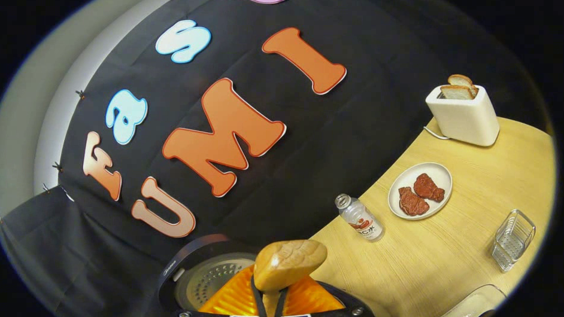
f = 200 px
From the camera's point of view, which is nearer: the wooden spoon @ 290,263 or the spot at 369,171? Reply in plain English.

It's the wooden spoon @ 290,263.

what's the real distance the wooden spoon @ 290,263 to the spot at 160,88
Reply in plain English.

~0.732 meters

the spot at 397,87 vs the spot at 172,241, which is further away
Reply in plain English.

Looks like the spot at 172,241.

